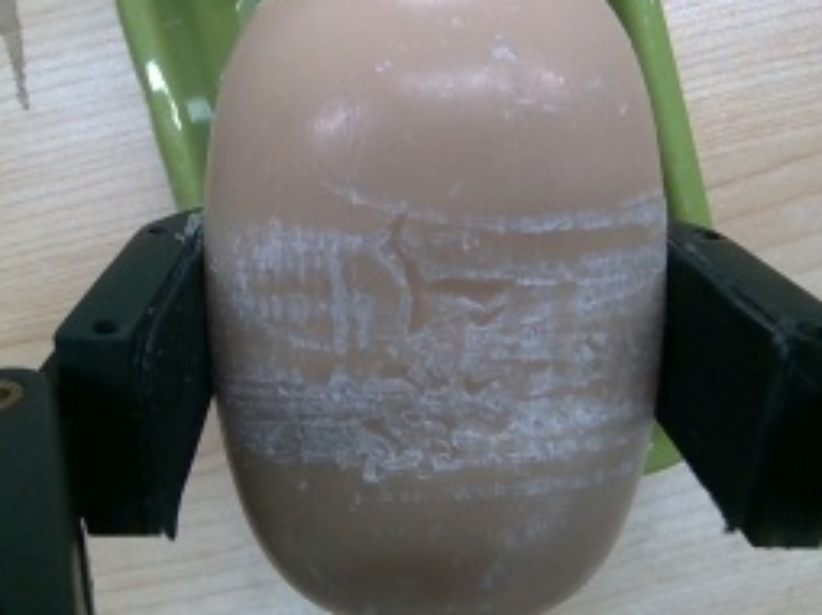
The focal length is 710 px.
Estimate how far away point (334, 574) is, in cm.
7.9
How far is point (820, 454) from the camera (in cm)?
7.0
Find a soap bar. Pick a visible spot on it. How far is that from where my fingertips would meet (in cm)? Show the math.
Where the fingertips would meet: at (415, 265), depth ~ 11.2 cm
Soap bar: at (435, 208), depth ~ 6.9 cm
Ahead = object depth - fingertip depth = 6.9 - 11.2 = -4.3 cm
Right of the fingertips ~ -0.2 cm
Down from the fingertips ~ -0.6 cm
Distance = sqrt(ahead**2 + right**2 + down**2) = sqrt((-4.3)**2 + (-0.2)**2 + (-0.6)**2) = 4.3 cm
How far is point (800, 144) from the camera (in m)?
0.157
